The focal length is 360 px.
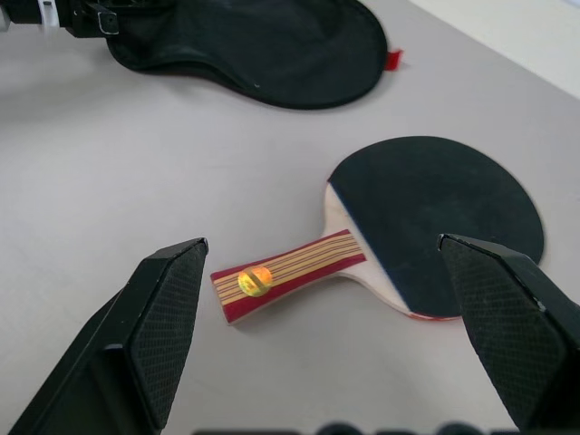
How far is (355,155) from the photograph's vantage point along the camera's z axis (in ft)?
0.89

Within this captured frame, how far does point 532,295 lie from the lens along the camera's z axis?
0.07 m

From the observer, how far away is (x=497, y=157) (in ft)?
0.97

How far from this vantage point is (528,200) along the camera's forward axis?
26.2cm

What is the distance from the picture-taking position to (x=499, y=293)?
0.252ft

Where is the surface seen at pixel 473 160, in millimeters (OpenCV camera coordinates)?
(146, -44, 277)

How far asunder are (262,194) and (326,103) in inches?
4.47

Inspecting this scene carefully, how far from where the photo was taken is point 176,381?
0.264 ft

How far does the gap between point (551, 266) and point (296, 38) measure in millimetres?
291

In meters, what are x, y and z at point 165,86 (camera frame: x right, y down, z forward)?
(-0.104, -0.113, 0.308)

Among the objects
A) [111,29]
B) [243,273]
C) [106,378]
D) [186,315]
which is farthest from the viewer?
[111,29]

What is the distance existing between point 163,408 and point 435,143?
0.27 metres

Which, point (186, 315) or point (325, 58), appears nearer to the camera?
point (186, 315)

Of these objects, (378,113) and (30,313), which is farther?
(378,113)

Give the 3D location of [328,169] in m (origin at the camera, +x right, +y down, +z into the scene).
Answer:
(0.033, -0.037, 0.275)

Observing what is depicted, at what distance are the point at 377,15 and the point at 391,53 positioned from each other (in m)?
0.08

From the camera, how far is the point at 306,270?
206 mm

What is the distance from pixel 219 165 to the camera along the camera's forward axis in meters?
0.27

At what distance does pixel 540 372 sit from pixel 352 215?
174mm

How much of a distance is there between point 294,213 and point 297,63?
0.16 metres

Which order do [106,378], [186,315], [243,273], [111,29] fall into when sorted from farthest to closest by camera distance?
1. [111,29]
2. [243,273]
3. [186,315]
4. [106,378]

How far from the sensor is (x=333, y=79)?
32.9 centimetres

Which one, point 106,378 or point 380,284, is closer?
point 106,378
